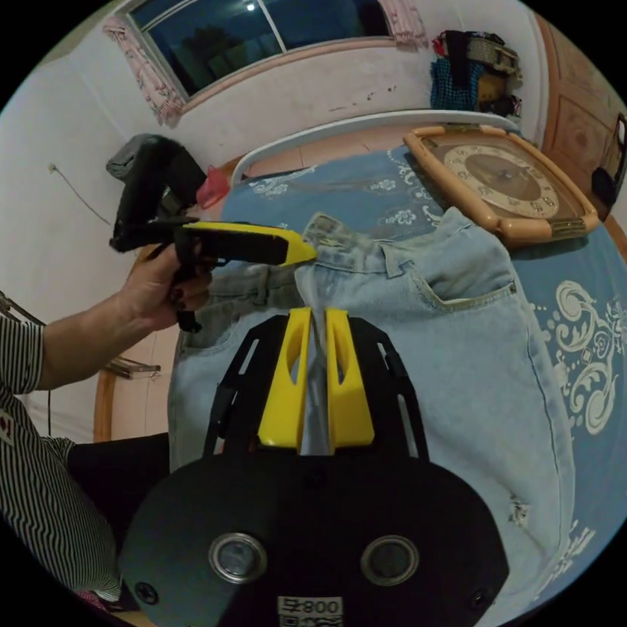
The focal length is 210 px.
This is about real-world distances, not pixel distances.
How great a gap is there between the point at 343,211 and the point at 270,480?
1.666ft

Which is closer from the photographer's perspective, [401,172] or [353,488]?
[353,488]

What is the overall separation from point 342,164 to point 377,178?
0.147m

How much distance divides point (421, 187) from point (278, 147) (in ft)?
1.538

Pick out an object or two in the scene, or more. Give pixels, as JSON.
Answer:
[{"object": "clock", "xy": [504, 179]}, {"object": "jeans", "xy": [433, 325]}, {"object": "window", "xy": [254, 19]}]

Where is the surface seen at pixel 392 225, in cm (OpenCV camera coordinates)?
(16.3, -18.3, 39.9)

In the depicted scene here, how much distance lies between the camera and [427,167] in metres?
0.365

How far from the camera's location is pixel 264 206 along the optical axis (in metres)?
0.563

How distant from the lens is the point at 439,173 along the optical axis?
337 millimetres

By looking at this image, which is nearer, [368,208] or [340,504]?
[340,504]

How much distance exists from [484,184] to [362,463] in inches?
22.86

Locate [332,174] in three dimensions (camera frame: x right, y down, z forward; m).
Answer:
(0.055, -0.406, 0.542)

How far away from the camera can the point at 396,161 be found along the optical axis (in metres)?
0.494

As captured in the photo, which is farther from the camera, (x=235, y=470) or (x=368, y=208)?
(x=368, y=208)

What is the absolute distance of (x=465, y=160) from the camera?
1.251ft

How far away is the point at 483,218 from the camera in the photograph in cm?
26.4

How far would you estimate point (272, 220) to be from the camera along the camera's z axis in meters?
0.519

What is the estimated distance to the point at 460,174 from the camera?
36.4cm
